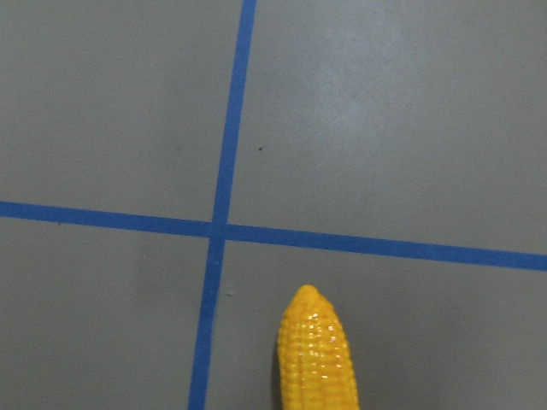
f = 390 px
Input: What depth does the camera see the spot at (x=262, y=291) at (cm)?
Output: About 24.1 centimetres.
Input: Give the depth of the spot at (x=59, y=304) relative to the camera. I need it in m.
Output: Close to 0.244 metres.
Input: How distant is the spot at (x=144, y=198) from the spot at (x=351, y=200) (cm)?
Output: Straight line: 13.4 centimetres.
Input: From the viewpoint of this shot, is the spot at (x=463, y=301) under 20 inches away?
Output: Yep.
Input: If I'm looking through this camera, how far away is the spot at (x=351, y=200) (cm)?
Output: Depth: 25.1 centimetres.
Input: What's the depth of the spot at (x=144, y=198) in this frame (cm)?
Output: 25.6 centimetres from the camera.
